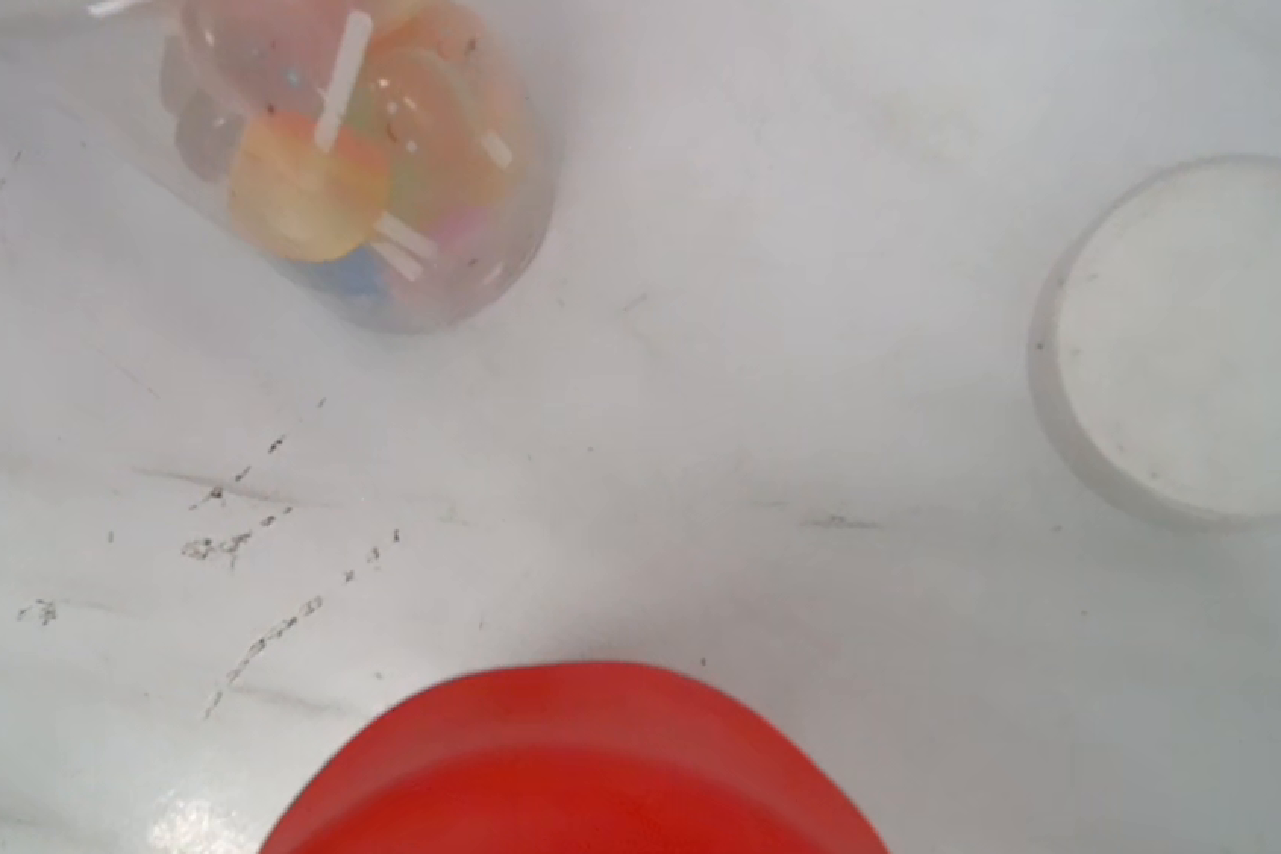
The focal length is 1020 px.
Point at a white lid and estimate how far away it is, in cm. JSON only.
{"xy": [1231, 319], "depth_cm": 16.0}
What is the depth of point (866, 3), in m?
0.187
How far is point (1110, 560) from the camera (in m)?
0.169
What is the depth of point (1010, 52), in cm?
18.1
